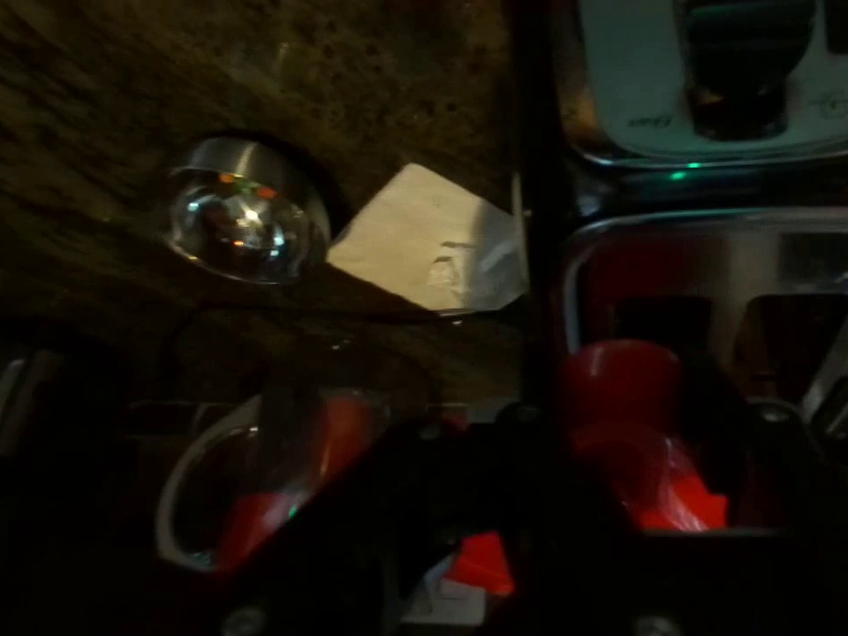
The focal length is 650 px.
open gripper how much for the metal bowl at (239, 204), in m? 0.109
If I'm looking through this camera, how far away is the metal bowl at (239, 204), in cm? 43.3
